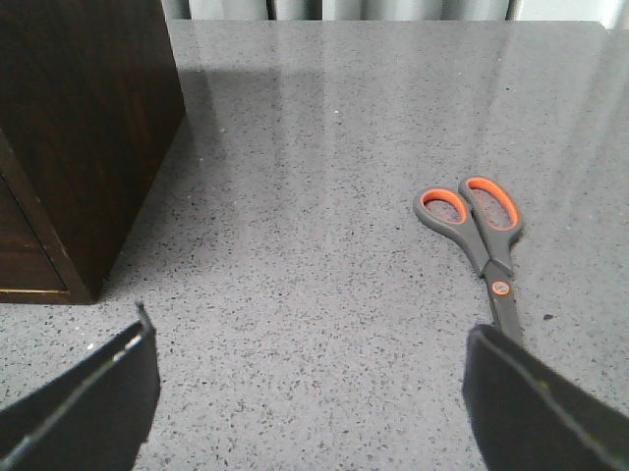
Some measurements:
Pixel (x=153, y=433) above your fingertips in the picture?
no

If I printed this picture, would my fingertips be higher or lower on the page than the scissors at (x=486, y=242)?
lower

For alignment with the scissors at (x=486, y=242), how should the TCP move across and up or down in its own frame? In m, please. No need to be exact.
right 0.13 m / down 0.07 m

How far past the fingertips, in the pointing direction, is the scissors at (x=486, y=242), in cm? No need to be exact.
23 cm

